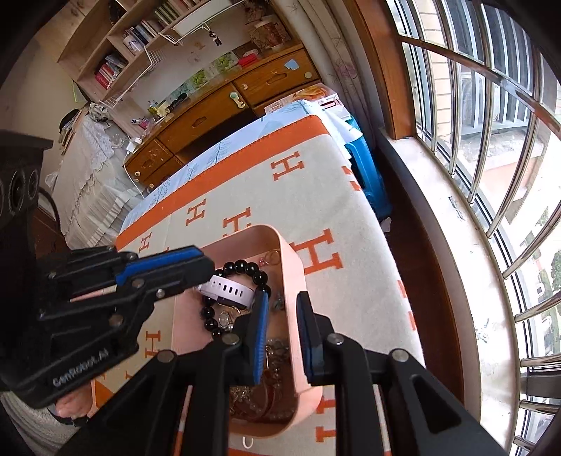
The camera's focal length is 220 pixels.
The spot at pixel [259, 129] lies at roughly 15.6 inches from the camera.
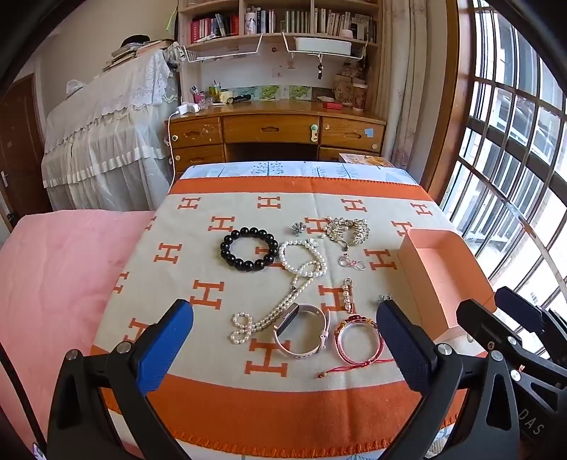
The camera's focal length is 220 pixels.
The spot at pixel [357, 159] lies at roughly 34.5 inches from the camera.
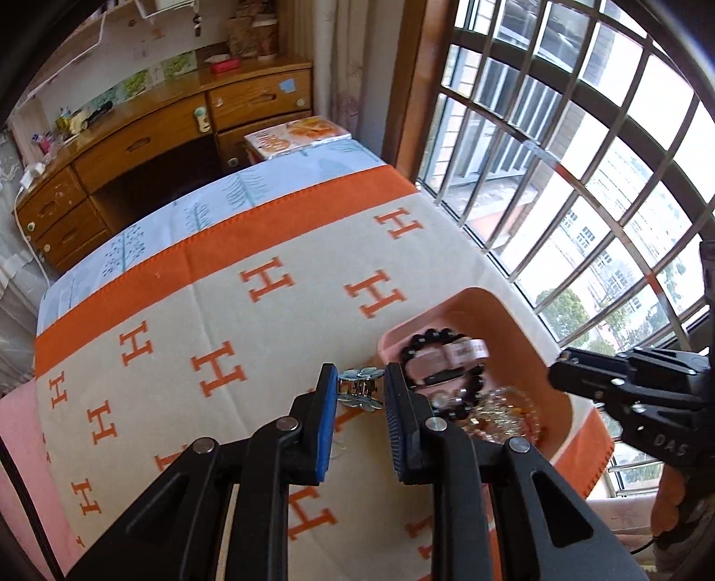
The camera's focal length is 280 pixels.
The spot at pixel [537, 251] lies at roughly 22.3 inches from the camera.
